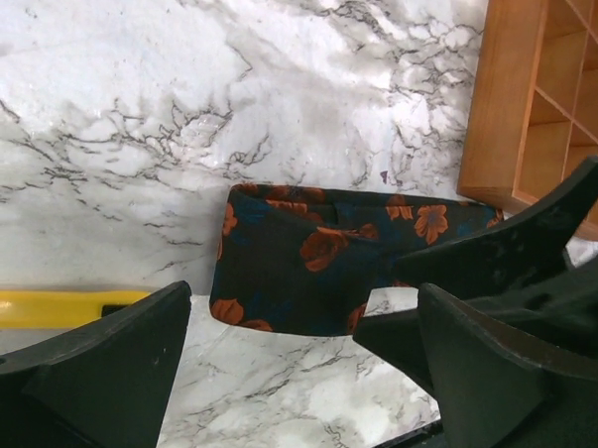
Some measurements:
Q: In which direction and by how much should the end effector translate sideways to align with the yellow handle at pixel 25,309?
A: For the yellow handle at pixel 25,309: 4.3 inches to the left.
